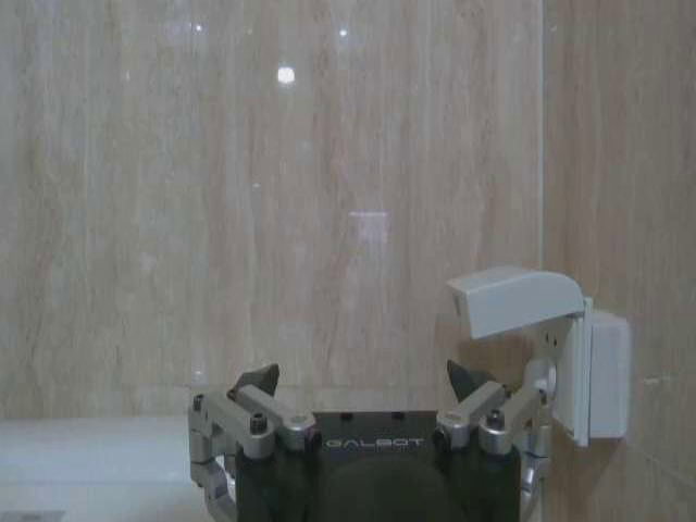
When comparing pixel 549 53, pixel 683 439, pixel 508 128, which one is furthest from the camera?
pixel 508 128

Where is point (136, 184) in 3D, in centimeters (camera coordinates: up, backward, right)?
(8.6, -46.9, -28.9)

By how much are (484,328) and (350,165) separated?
9.89 inches

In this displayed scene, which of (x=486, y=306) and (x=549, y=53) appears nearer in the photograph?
(x=486, y=306)

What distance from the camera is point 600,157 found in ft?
1.03

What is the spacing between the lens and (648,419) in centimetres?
26.8

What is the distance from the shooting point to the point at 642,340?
0.27 metres

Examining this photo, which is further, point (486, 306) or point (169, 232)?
point (169, 232)

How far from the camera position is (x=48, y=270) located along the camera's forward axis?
459 mm

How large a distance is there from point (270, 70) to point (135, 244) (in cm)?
25.4

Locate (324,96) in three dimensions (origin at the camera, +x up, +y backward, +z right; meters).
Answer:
(0.178, -0.479, -0.036)

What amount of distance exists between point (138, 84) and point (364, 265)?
36.4 cm

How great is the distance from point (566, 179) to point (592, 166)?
4.1 centimetres

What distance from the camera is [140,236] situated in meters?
0.46

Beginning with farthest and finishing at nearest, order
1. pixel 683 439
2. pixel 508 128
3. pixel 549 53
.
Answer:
pixel 508 128
pixel 549 53
pixel 683 439

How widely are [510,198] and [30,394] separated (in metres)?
0.66

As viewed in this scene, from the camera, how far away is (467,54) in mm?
482

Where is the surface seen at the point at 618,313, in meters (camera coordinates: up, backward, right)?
(-0.029, -0.297, 0.231)

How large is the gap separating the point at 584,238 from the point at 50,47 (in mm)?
692

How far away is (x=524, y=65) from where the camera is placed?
45.7 centimetres

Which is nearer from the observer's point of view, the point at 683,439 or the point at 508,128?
the point at 683,439

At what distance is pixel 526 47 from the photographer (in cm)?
45.1

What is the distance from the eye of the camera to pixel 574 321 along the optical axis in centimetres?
30.5
